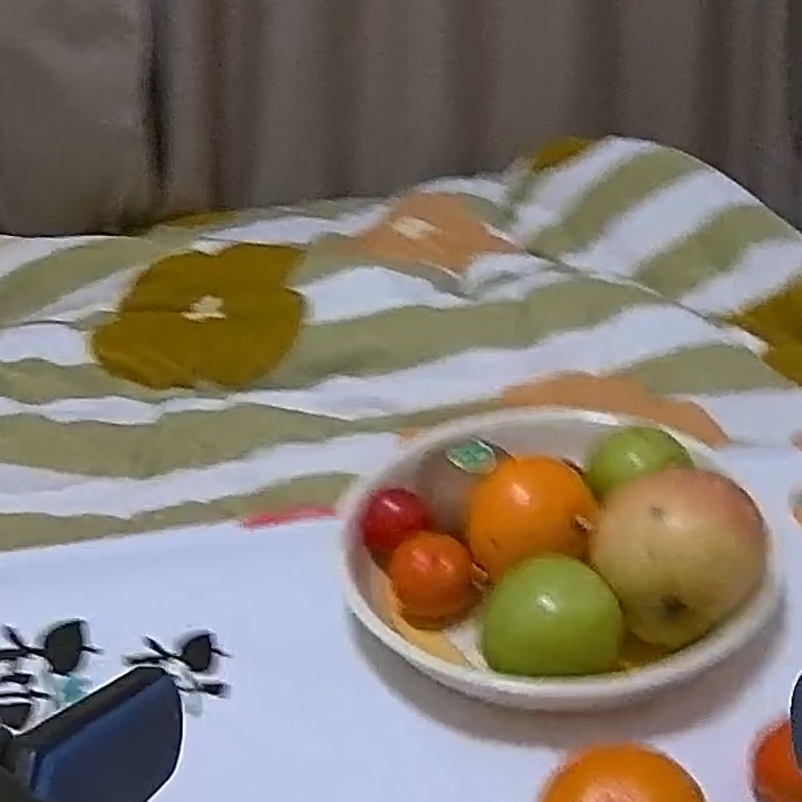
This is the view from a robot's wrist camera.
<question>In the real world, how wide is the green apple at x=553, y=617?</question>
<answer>approx. 0.053 metres</answer>
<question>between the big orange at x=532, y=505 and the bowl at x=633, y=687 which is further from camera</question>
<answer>the big orange</answer>
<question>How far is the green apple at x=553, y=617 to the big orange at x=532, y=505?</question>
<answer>approx. 0.059 metres</answer>
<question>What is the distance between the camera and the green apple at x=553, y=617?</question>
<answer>approx. 0.358 metres</answer>
